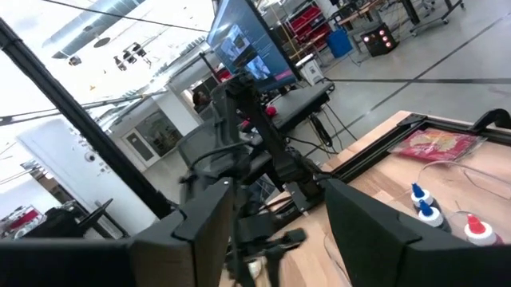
- If only the little bottle located at x=429, y=215 can be moved, which way, right or left, should it go in the camera image to line up with the gripper?
- left
- Is the small red-capped bottle located at x=481, y=235 lost if only the left half of the frame is kept?
- yes
- With the gripper at the image centre, which of its sides is more likely to bump the small red-capped bottle located at x=481, y=235, right or left?
- right
